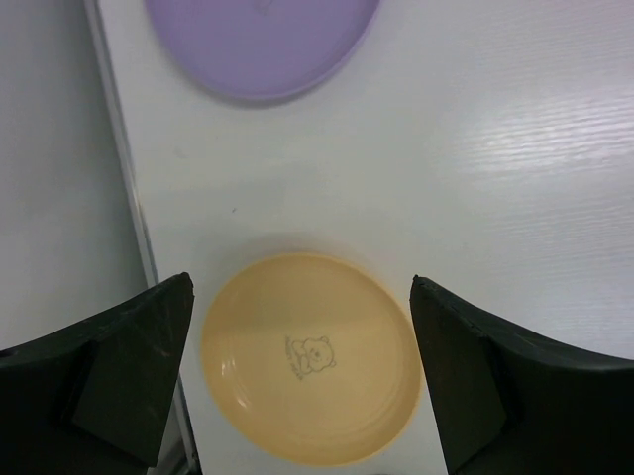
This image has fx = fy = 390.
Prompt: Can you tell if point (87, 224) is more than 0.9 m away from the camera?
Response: no

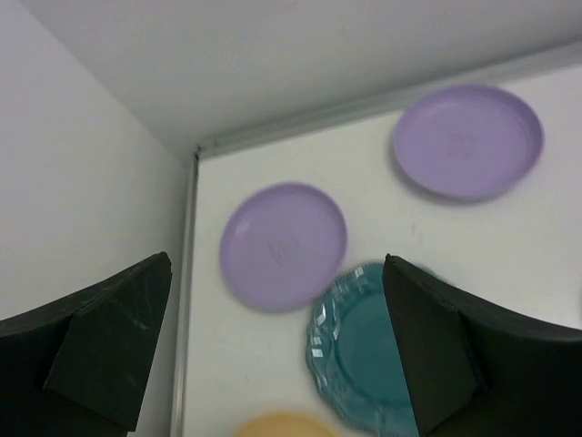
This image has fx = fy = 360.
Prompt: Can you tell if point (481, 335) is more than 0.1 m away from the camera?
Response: no

